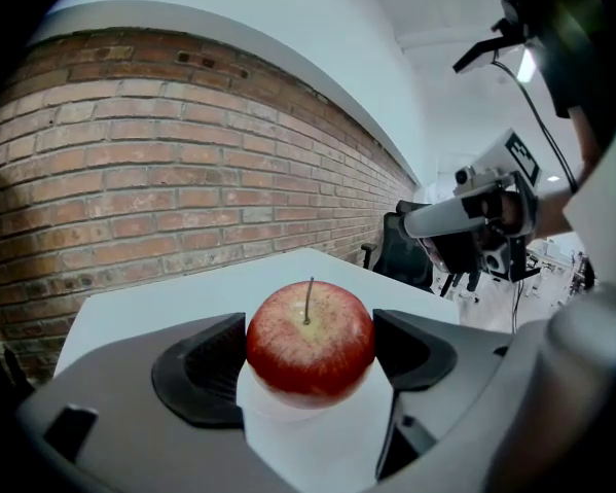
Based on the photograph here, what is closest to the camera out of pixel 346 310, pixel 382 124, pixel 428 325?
pixel 428 325

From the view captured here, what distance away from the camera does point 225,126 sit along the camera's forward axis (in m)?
0.340

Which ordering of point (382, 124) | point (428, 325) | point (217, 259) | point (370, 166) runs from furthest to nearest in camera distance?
1. point (370, 166)
2. point (382, 124)
3. point (217, 259)
4. point (428, 325)

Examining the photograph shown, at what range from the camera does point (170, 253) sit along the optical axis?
0.334 meters

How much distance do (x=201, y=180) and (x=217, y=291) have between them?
0.955ft

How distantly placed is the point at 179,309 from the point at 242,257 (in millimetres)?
255

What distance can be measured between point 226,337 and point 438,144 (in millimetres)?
3737

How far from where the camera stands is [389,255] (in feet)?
3.900

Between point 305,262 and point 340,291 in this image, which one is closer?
point 340,291

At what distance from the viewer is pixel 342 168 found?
2.477 ft

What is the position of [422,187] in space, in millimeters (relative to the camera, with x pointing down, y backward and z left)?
(-1089, -2387, -2121)

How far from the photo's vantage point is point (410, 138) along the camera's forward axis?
1.183 metres

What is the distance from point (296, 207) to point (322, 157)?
26.2 centimetres

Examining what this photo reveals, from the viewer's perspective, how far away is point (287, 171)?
20.86 inches

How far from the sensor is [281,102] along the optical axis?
1.381 feet

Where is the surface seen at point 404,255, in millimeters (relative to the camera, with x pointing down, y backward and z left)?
(78, -1134, -781)

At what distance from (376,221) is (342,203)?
0.605 meters

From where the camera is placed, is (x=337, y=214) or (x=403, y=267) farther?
(x=403, y=267)

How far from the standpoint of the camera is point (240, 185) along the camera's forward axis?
16.89 inches

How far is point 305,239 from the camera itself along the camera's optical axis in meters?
0.688

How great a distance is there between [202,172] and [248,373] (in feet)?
1.489

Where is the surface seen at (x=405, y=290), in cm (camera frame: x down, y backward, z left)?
(12.6, -38.5, -27.4)

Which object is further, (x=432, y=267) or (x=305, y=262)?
(x=432, y=267)
